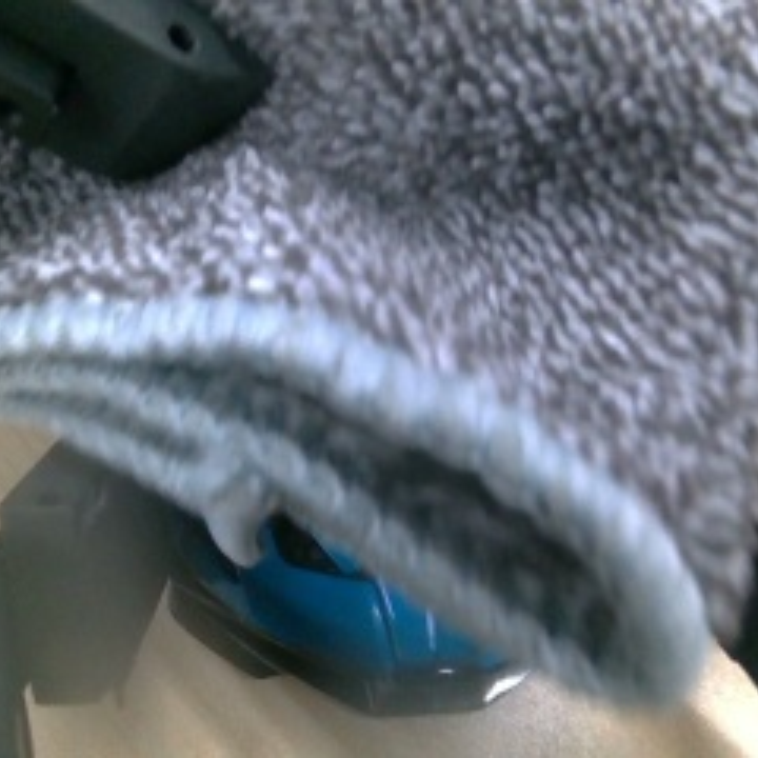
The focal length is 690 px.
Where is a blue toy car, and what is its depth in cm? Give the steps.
Position in the image: (298, 617)
Opposite edges: (175, 539), (453, 709)
Size in pixels = √((453 − 175)² + (709 − 539)²) = 326 px
Physical size ≈ 3.6 cm
Distance = focal length × physical size / size in pixels = 690 × 3.6 / 326 = 7.6 cm
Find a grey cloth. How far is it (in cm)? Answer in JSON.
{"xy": [415, 326], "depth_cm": 6.2}
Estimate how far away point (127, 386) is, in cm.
6.5
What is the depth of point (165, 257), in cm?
6.5
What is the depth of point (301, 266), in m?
0.064
